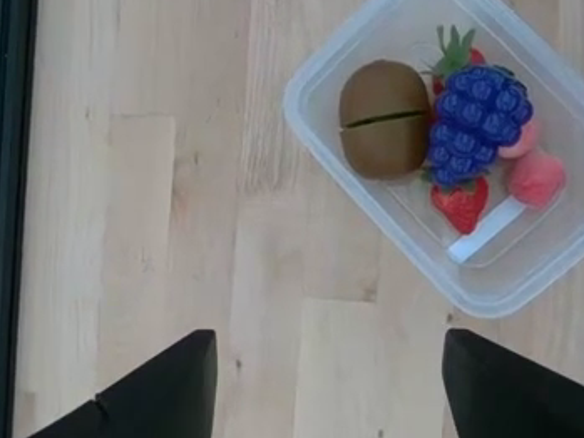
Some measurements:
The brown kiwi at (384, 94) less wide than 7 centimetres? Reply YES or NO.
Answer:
YES
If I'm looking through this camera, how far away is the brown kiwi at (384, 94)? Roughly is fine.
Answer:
Estimated at 29 centimetres.
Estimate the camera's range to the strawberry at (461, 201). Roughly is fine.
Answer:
It's roughly 30 centimetres from the lens.
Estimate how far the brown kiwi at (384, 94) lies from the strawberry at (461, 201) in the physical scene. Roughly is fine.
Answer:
Around 7 centimetres, point to point.
